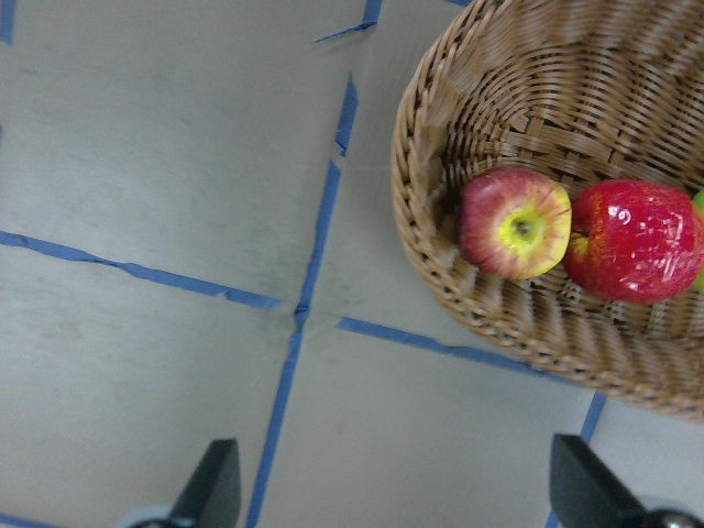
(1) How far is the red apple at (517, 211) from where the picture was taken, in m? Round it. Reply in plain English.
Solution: The distance between the lens and the red apple at (517, 211) is 0.29 m.
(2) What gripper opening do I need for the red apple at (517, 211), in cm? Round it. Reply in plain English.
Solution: The red apple at (517, 211) has a width of 6 cm.
